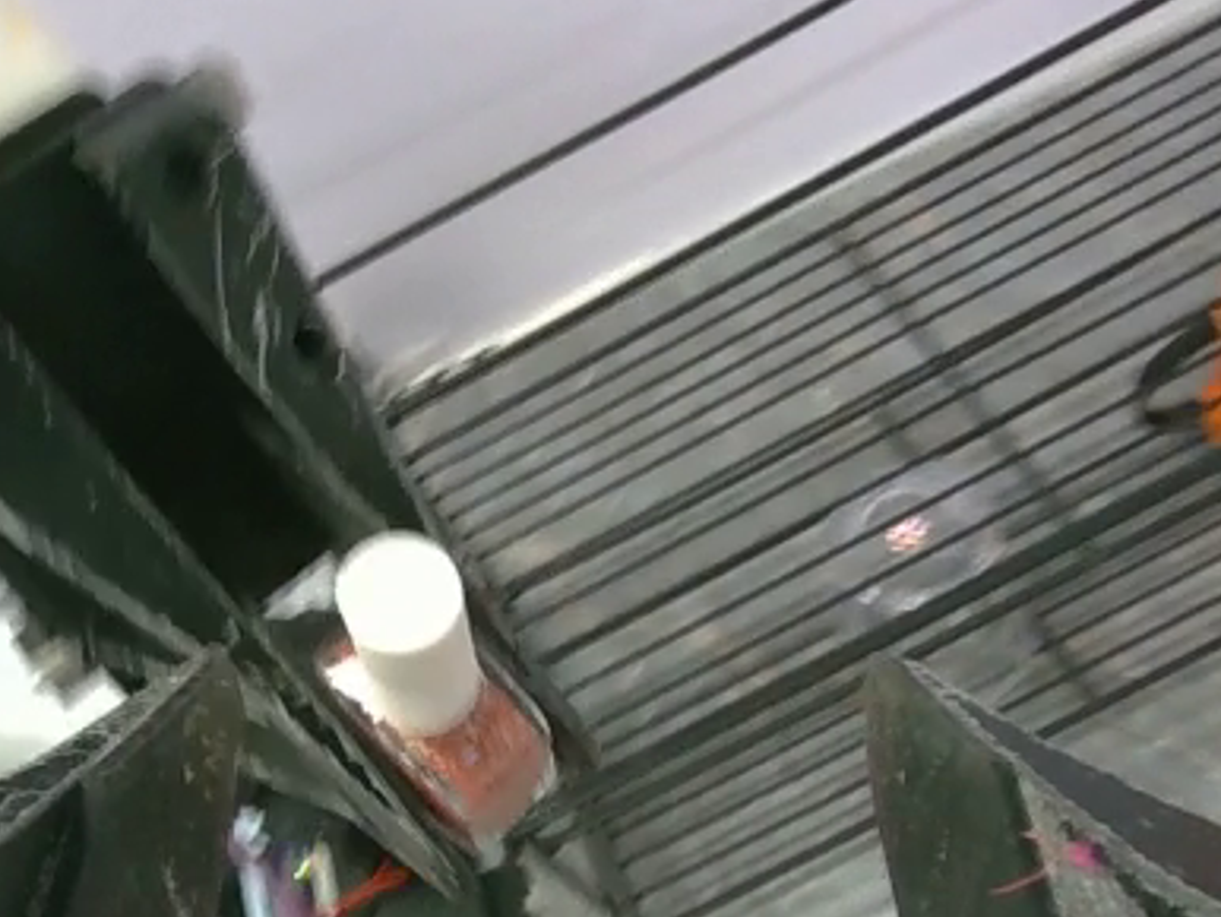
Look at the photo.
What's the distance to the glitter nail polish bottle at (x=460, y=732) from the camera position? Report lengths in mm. Around 183 millimeters.
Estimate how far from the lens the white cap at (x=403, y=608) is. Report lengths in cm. Close to 15.7 centimeters.
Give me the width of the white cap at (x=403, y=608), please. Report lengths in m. 0.014 meters or so.
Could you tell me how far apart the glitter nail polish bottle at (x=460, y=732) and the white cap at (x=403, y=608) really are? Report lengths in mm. 33 millimeters or so.
